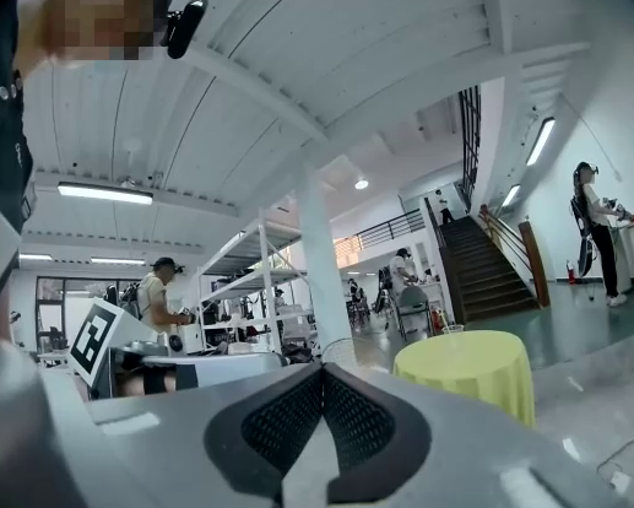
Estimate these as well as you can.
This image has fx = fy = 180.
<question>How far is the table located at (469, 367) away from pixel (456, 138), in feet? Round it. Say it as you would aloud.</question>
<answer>twenty-seven feet</answer>
